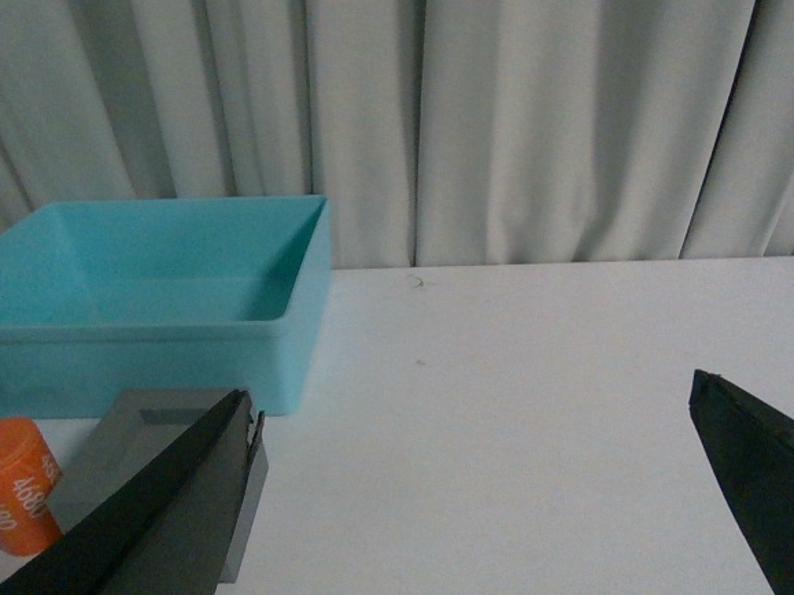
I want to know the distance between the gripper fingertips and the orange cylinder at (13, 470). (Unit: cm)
34.3 centimetres
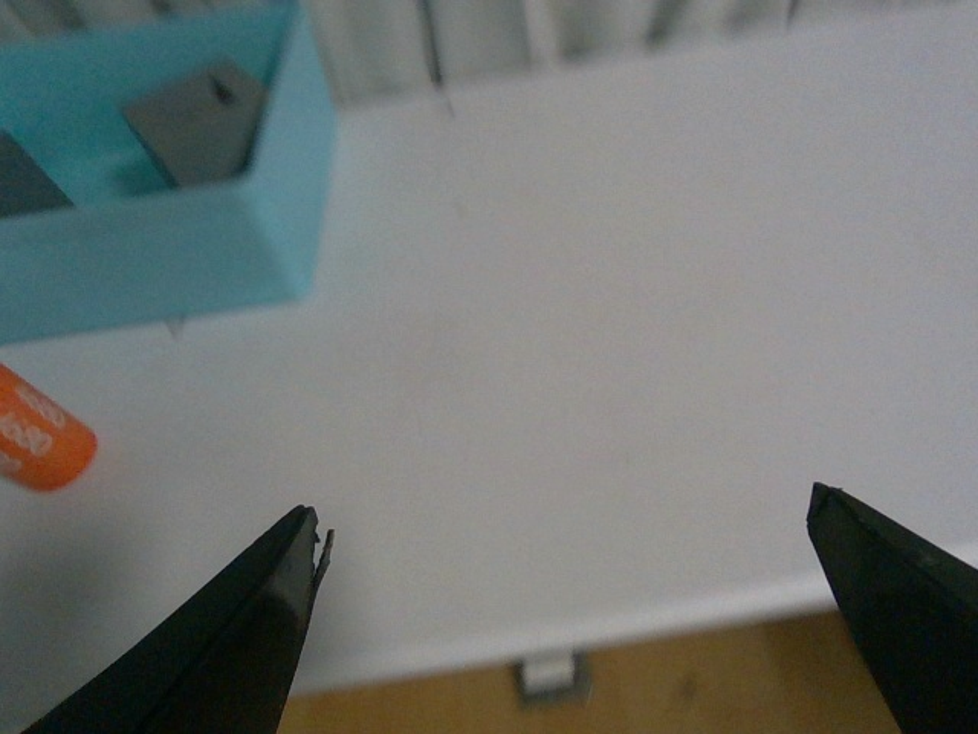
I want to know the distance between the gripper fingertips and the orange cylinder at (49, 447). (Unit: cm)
35.1 centimetres
